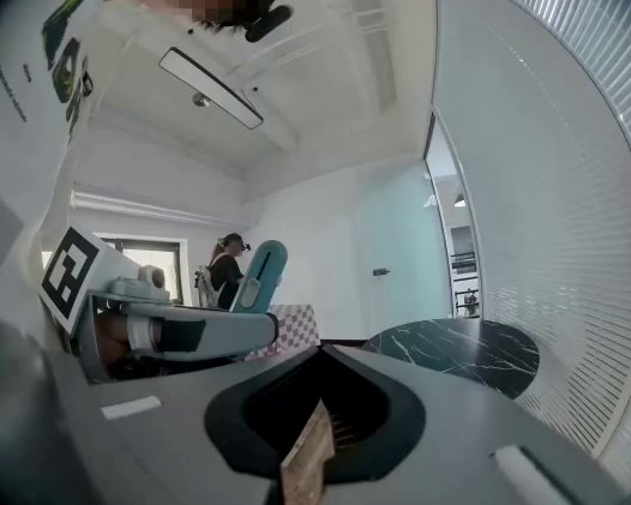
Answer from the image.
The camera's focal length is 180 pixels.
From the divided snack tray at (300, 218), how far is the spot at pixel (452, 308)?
not found
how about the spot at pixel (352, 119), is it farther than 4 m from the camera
no
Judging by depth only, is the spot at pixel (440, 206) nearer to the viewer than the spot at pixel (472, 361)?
no
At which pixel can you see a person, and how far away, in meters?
(227, 270), 1.5 m
